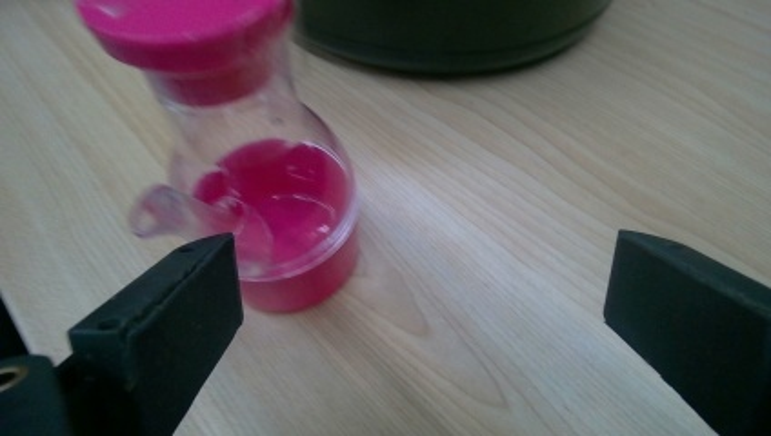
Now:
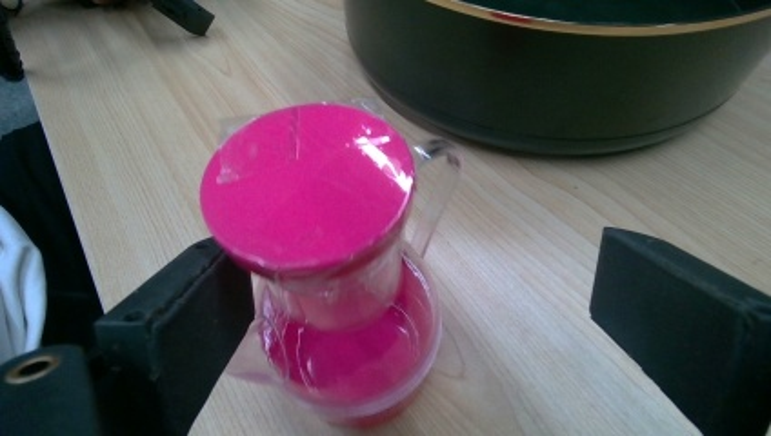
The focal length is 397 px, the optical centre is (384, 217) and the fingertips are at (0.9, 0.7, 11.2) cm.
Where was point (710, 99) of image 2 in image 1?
[579, 8]
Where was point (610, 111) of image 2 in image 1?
[489, 19]
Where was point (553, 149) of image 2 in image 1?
[446, 66]
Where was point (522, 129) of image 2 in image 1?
[414, 45]
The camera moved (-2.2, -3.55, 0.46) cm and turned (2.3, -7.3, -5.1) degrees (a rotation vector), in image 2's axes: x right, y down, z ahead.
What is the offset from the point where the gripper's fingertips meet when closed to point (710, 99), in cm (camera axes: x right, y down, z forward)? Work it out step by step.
In image 1: (579, 8)
Lens distortion: small
With the camera's turn undone = (579, 8) rotated by (-2.3, 7.3, 5.1) degrees = (660, 34)
Shift in y = 34 - 99 = -65 px
Pixels from centre = 34 - 217 = -183 px
Depth = (focal length * move down - pixels from centre * move ahead) / shift = (397 * (-3.55) - (-183) * 0.46) / (-65) = (-1409.35 - (-84.18)) / (-65) = -1325.17 / (-65) = 20.4 cm
Right of the camera ~ 16.9 cm
Down from the camera ~ -6.2 cm
Offset = (right, down, depth) - fingertips = (16.9, -6.2, 20.4) - (0.9, 0.7, 11.2) = (16.0, -6.9, 9.2) cm
Would closing now pinch that exact spot? no
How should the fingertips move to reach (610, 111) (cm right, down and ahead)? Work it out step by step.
In image 1: (489, 19)
Lens distortion: small
With the camera's turn undone = (489, 19) rotated by (-2.3, 7.3, 5.1) degrees = (560, 43)
Shift in y = 43 - 111 = -68 px
Pixels from centre = 43 - 217 = -174 px
Depth = (focal length * move down - pixels from centre * move ahead) / shift = (397 * (-3.55) - (-174) * 0.46) / (-68) = (-1409.35 - (-80.04)) / (-68) = -1329.31 / (-68) = 19.5 cm
Right of the camera = (x - centre x) * depth / focal length = (610 - 384) * 19.5 / 397 = 11.1 cm
Down from the camera = (y - centre y) * depth / focal length = (111 - 217) * 19.5 / 397 = -5.2 cm
Offset = (right, down, depth) - fingertips = (11.1, -5.2, 19.5) - (0.9, 0.7, 11.2) = (10.2, -5.9, 8.3) cm
Would closing now pinch that exact spot? no
